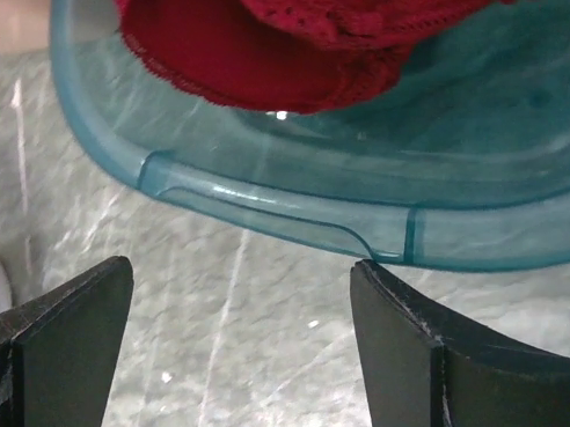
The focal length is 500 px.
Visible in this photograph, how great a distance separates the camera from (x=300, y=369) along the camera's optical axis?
0.244m

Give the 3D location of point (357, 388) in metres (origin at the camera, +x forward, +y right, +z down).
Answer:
(0.231, 0.032, 0.079)

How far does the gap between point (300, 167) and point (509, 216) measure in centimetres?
9.5

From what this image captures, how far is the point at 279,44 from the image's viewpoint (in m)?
0.175

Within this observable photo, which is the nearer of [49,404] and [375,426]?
[49,404]

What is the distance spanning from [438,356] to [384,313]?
0.102 feet

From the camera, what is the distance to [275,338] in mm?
250

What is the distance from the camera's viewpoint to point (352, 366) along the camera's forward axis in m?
0.232

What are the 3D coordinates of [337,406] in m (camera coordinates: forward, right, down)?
(0.235, 0.024, 0.090)

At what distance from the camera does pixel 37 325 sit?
9.0 cm

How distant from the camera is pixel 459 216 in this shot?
0.213 m

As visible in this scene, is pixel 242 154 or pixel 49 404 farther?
pixel 242 154

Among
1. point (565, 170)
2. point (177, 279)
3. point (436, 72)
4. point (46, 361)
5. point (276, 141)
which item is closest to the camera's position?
point (46, 361)

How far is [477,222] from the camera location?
0.689 feet

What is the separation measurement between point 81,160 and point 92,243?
0.180ft

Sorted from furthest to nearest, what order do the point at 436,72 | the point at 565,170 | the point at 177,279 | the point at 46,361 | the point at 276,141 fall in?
the point at 177,279, the point at 276,141, the point at 436,72, the point at 565,170, the point at 46,361

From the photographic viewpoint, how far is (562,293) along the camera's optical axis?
0.196 m

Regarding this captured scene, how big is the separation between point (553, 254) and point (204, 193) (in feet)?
0.549

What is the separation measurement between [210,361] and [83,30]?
0.201 meters

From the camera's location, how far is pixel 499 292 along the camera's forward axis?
20.5 centimetres

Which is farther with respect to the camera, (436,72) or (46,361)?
(436,72)

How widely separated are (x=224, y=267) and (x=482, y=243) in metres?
0.127

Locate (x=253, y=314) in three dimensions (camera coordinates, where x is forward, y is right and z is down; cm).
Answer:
(25.7, -1.7, 5.1)
